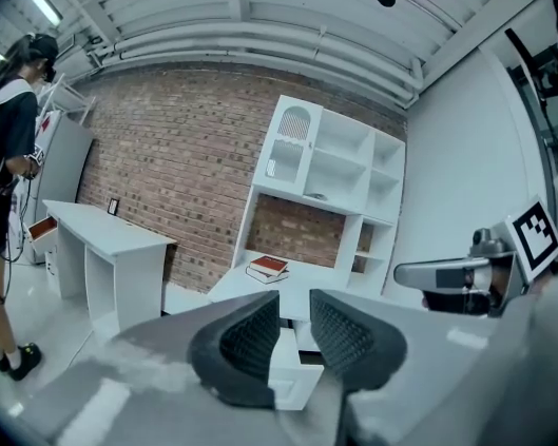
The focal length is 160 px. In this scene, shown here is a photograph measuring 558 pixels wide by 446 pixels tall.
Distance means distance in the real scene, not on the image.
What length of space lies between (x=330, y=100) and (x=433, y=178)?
3.700 feet

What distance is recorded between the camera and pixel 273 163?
87.1 centimetres

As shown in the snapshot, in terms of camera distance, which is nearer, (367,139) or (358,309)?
(358,309)

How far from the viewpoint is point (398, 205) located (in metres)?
0.919

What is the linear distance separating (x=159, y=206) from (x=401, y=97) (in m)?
2.437

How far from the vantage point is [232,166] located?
1.154 metres

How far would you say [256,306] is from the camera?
90 millimetres

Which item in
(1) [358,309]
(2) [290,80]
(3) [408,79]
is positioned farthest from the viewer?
(2) [290,80]

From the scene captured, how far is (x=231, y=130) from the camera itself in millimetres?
1143

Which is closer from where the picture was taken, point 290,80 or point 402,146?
point 402,146

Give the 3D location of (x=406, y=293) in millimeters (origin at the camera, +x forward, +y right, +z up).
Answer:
(973, 964, -566)

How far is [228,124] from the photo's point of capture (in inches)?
44.88

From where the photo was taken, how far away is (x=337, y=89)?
1.189 m

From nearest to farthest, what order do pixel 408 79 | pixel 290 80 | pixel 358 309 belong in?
1. pixel 358 309
2. pixel 408 79
3. pixel 290 80

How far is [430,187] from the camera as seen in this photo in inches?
36.65

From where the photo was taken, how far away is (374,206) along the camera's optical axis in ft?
3.713

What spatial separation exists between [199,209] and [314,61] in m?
1.640

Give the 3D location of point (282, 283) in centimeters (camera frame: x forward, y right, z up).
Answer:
(86.1, 1.6, -33.3)

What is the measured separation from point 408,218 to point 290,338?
1307 mm

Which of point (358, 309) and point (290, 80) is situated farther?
point (290, 80)

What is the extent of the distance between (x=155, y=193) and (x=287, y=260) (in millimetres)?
1183

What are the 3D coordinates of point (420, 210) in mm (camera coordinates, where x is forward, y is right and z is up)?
(1020, 1141, 81)

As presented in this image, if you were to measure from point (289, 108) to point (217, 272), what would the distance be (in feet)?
4.145
